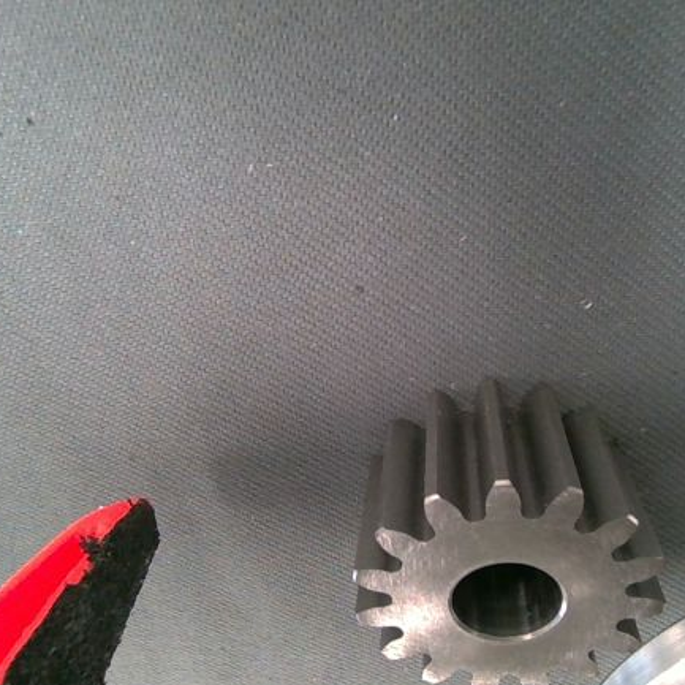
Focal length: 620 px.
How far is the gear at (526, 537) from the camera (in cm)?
8.2
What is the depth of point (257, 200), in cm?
8.1
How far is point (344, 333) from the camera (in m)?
0.090
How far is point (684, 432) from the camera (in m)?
0.096
